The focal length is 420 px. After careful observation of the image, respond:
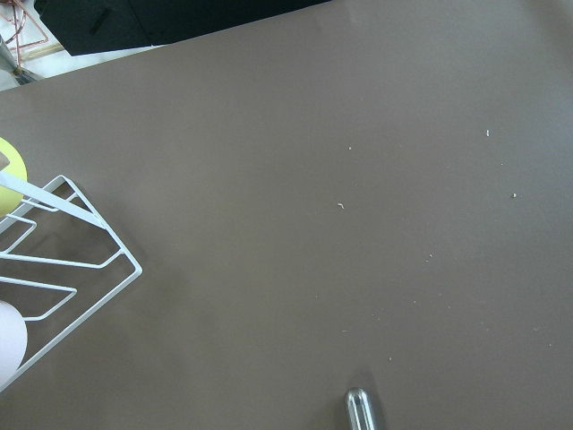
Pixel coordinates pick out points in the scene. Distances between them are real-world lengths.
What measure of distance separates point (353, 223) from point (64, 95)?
34.5 cm

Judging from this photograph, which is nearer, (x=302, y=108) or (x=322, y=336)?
(x=322, y=336)

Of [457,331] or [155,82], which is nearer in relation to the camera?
[457,331]

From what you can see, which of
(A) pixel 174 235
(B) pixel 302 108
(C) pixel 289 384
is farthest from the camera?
(B) pixel 302 108

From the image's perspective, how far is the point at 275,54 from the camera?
0.468 metres

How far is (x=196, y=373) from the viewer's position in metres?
0.394

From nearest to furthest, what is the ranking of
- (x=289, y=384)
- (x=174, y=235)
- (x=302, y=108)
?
(x=289, y=384) < (x=174, y=235) < (x=302, y=108)

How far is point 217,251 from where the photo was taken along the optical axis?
16.52 inches

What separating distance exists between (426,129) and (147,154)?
299 millimetres

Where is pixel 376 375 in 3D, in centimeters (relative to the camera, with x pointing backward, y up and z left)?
(-39.2, -14.9, -8.4)

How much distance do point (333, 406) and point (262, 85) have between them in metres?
0.336

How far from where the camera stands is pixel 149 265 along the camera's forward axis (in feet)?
1.369

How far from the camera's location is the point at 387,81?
1.504ft

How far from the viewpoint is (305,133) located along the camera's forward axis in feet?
1.465

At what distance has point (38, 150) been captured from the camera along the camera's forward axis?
44.6 cm

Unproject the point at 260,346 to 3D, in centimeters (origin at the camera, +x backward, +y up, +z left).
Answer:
(-39.9, -12.3, 2.5)

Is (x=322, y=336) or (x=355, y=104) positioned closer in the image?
(x=322, y=336)

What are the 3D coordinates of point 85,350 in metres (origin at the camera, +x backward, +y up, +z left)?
(-0.400, -0.128, 0.194)

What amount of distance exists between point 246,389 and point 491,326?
0.791ft

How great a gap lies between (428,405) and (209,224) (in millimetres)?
272

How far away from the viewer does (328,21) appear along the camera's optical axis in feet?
1.562

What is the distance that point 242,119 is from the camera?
1.479ft

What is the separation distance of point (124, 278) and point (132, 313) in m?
0.036
